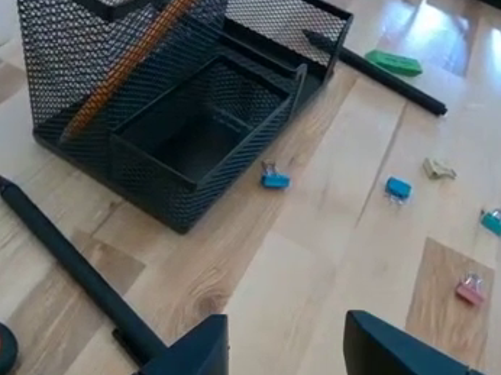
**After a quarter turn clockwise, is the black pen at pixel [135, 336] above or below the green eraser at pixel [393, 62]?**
above

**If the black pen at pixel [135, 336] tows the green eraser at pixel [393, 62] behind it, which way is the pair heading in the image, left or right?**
left

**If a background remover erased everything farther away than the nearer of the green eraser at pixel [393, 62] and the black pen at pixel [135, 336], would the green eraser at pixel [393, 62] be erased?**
yes

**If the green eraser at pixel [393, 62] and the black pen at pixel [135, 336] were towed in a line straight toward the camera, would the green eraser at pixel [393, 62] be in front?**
no

